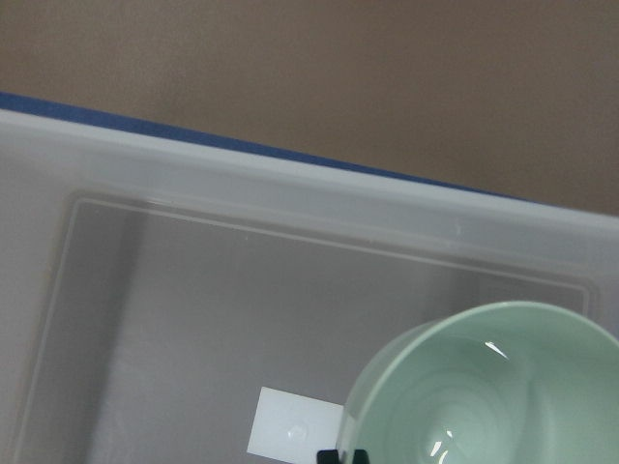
How far away from the viewer does the surface at (x=117, y=231) sit? Give it in cm. -> ~24.3cm
distance the surface at (x=117, y=231) and the surface at (x=459, y=379)
Give it in cm. -> ~19.2cm
How far is the surface at (x=368, y=370) from me, looking through this camera? Give it in cm. -> ~20.7cm
Give the depth of the surface at (x=459, y=379) relative to the camera. Give it in cm. -> ~21.9cm
How far is the surface at (x=344, y=341) from where the picture was taken? Give it in cm. -> ~23.4cm
